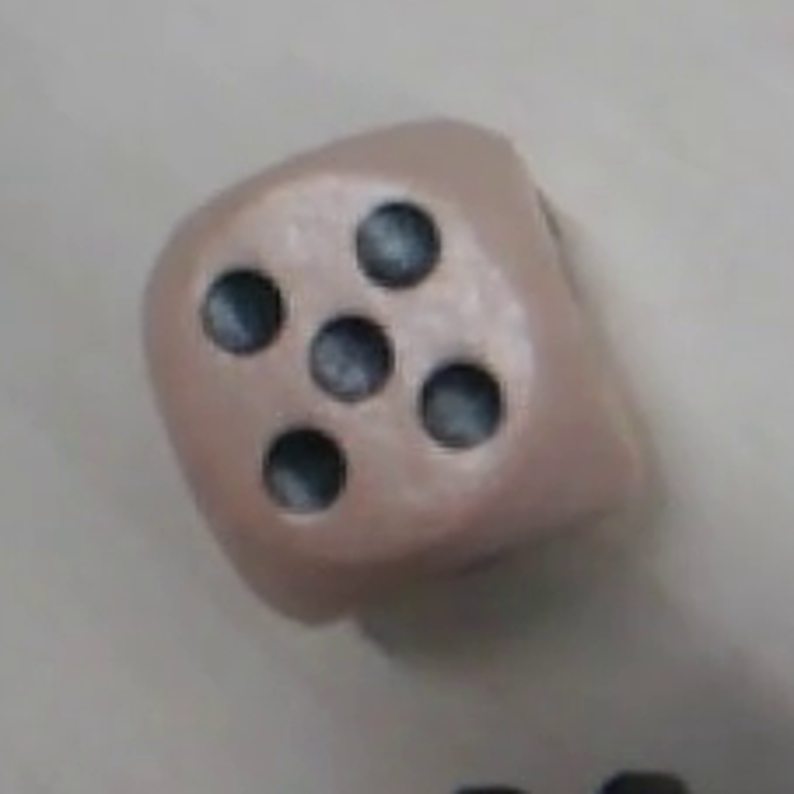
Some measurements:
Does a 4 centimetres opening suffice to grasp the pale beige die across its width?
yes
